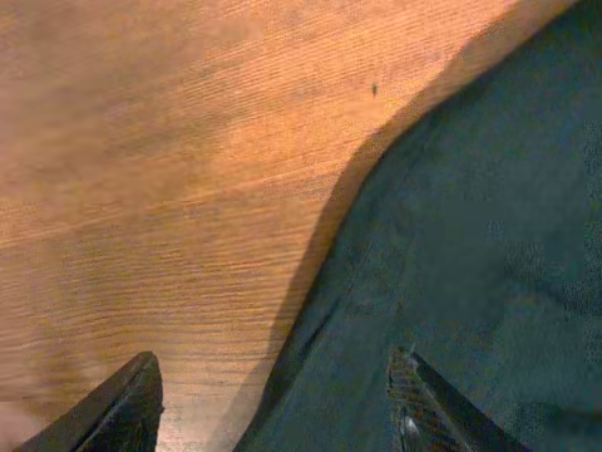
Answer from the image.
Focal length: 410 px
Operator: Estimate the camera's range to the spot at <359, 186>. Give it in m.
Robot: Maybe 0.199 meters.
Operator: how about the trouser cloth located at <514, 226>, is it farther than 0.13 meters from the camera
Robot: Yes
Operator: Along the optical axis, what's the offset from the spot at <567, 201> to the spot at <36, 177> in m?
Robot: Around 0.041 meters deeper.
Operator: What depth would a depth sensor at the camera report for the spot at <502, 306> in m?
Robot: It's roughly 0.193 meters from the lens.
